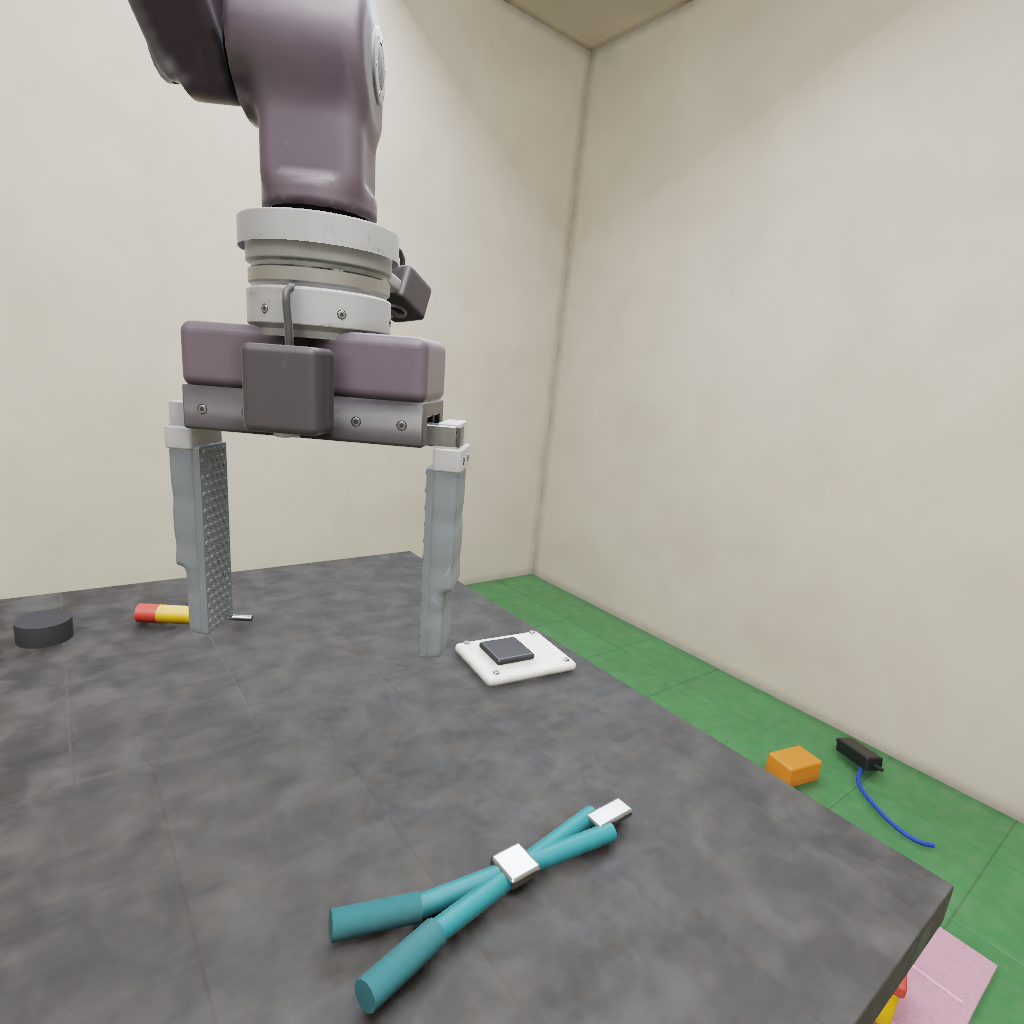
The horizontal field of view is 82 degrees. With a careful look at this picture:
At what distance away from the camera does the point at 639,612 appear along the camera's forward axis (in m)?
2.842

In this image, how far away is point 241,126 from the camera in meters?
2.065

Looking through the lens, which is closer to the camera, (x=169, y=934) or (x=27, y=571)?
(x=169, y=934)

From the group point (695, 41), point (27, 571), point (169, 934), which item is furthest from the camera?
point (695, 41)

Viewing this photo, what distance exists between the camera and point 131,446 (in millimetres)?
2097

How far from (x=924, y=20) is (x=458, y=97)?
66.21 inches

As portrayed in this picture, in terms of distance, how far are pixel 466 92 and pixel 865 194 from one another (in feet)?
5.488

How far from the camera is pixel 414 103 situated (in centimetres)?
240.7

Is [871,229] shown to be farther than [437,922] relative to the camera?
Yes

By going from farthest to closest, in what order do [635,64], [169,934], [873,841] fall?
1. [635,64]
2. [873,841]
3. [169,934]

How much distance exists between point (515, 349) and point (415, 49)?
4.216ft

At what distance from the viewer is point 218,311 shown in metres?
2.160

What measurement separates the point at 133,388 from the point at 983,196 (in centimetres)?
277.8

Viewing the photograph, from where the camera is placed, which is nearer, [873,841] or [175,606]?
[873,841]

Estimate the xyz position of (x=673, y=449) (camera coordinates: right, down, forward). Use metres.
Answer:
(0.725, -0.281, 2.624)

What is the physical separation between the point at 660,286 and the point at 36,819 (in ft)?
8.865

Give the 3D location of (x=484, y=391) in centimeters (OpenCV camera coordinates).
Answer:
(-13.9, -61.0, 295.9)

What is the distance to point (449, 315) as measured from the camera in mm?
2737

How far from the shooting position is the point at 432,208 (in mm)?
2562

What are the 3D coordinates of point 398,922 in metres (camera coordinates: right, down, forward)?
(-0.080, 0.289, 0.411)

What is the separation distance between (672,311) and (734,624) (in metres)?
1.380

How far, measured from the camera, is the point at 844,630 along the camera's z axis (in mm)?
2096

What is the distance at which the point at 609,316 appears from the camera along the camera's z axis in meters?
2.870
